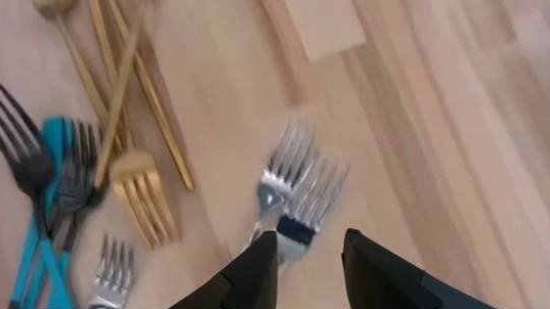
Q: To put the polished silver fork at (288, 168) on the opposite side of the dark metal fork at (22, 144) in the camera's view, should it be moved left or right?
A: left
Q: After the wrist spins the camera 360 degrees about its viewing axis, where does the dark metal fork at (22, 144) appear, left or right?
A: left
